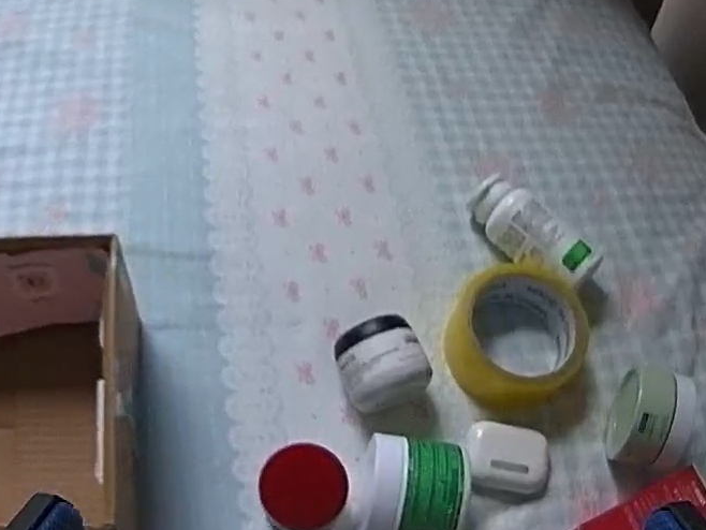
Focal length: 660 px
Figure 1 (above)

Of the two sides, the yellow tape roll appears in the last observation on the right.
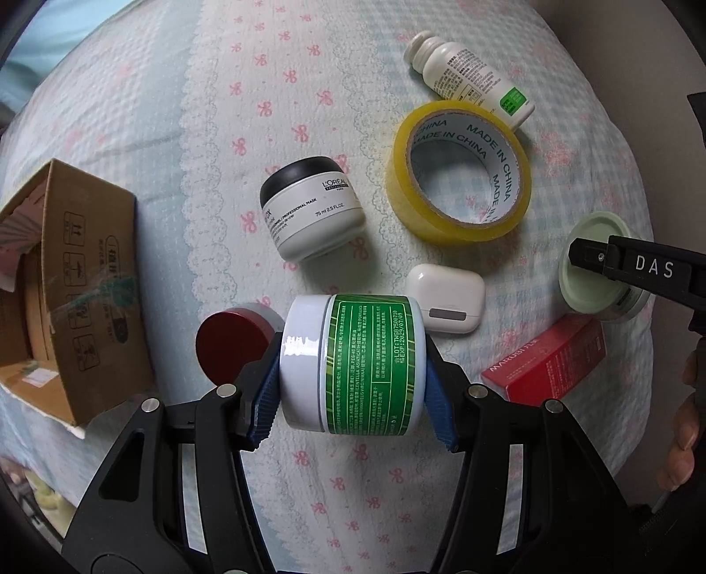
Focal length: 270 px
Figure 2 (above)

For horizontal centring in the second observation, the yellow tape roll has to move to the left.
